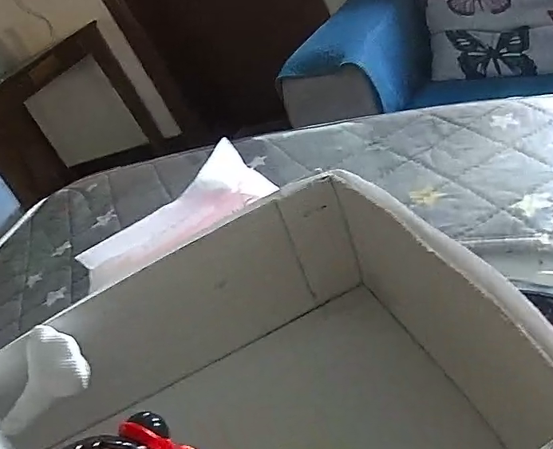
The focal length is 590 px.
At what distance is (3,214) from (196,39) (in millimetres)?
1689

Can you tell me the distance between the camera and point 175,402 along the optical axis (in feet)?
0.939

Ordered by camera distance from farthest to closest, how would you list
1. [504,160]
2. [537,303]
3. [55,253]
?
[55,253]
[504,160]
[537,303]

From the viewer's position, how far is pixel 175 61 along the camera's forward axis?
2395 millimetres

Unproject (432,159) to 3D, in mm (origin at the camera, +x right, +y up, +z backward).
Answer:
(107, 48, -400)

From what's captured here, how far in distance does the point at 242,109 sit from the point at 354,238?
2.216 metres

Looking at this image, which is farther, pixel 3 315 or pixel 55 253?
pixel 55 253

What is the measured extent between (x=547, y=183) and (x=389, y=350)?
0.504 ft

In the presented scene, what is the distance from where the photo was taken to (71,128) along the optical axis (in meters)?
2.675

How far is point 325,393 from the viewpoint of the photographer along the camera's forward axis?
0.254 meters

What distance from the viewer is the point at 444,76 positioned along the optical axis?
4.387ft

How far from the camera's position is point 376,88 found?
3.752ft

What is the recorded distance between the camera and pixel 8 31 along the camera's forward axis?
244.7cm

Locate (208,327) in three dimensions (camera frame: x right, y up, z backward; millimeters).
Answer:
(-33, -51, -289)

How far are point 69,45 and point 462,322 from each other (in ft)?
7.540

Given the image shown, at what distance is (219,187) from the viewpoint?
12.58 inches

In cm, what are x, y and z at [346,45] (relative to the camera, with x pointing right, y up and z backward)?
(15.2, 36.6, -117.2)

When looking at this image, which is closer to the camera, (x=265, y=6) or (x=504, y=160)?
(x=504, y=160)

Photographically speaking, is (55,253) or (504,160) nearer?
(504,160)

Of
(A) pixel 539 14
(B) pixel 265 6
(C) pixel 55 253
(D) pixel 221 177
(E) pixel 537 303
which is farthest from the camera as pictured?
(B) pixel 265 6

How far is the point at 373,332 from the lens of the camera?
276 millimetres

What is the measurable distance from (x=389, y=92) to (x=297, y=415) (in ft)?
3.391

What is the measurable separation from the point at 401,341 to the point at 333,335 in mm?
36
